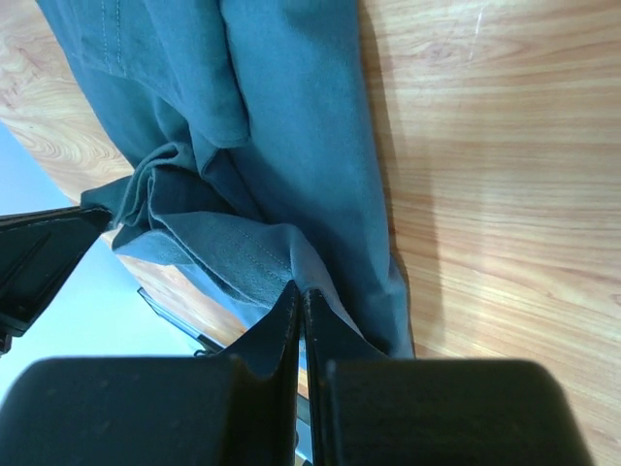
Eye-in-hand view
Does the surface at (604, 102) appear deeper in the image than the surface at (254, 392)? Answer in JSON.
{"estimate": true}
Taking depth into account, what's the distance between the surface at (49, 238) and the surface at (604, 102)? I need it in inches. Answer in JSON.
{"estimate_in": 10.6}
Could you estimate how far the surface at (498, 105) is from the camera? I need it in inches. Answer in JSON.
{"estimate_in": 4.2}
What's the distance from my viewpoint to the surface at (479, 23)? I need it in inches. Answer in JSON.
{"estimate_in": 3.7}
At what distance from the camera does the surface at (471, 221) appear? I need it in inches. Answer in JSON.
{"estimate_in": 5.5}
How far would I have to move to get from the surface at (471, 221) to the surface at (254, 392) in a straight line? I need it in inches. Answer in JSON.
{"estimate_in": 4.7}
